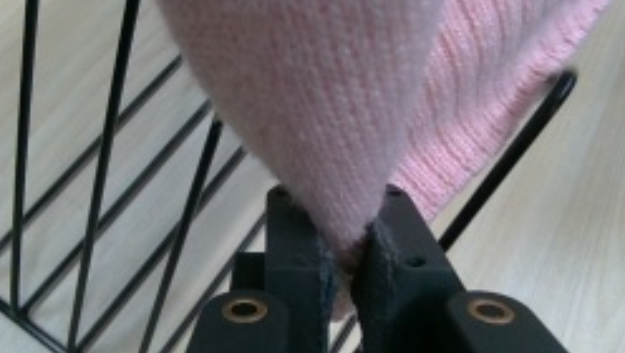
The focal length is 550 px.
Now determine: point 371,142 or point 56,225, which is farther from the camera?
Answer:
point 56,225
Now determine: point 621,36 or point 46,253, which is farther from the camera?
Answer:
point 621,36
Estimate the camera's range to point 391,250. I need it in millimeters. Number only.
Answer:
83
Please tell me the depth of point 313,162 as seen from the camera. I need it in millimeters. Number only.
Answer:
81
